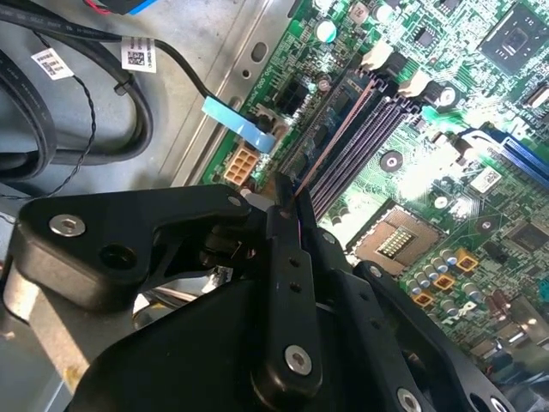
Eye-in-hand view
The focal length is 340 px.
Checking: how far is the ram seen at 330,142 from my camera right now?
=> ~16.5 centimetres
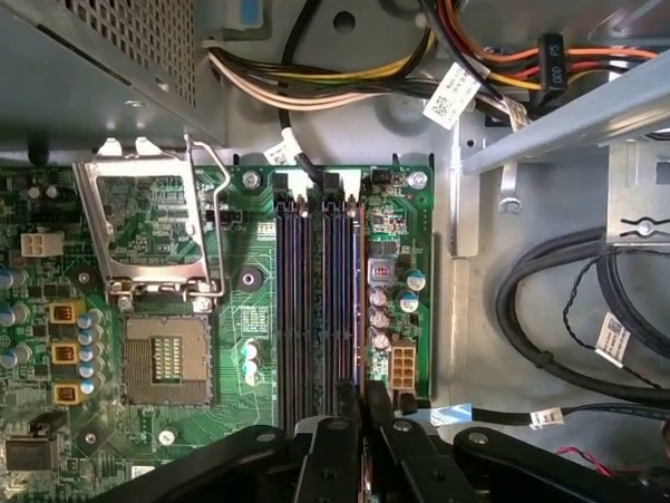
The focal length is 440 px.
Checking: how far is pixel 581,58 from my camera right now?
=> ~17.1 centimetres
